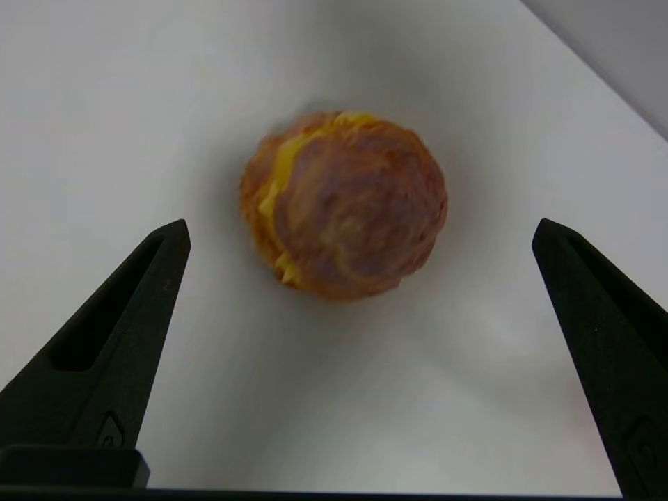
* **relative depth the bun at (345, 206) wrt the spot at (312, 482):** -2.2 inches
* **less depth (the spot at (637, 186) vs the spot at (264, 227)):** the spot at (264, 227)
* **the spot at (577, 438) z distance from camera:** 8.3 inches
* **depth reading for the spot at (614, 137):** 8.8 inches
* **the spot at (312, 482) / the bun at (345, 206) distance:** 5.2 inches
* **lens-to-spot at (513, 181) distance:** 8.6 inches
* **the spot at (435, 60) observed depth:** 8.7 inches
